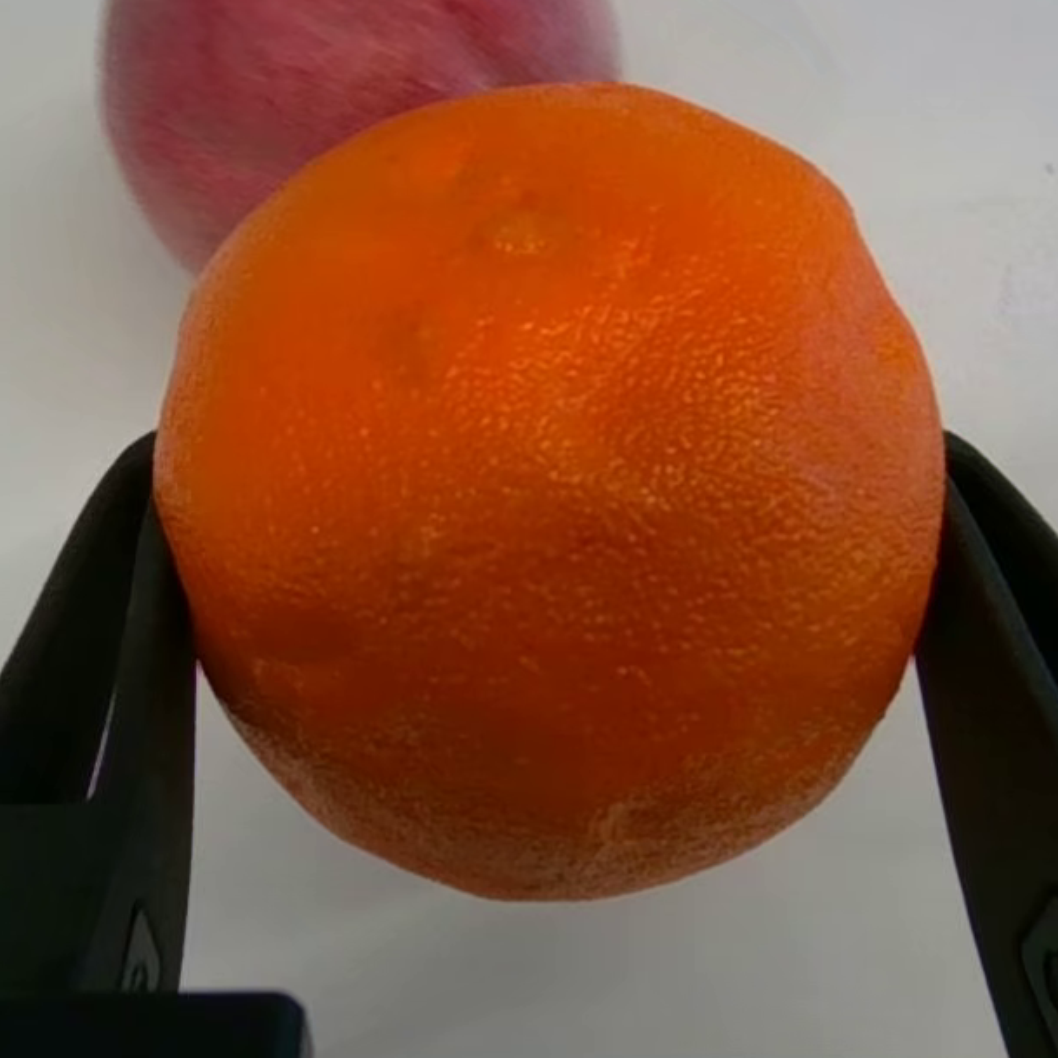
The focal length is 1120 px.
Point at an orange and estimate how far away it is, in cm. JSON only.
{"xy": [551, 443], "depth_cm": 7.8}
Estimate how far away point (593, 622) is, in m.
0.080
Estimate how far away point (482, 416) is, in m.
0.079
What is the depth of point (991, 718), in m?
0.092
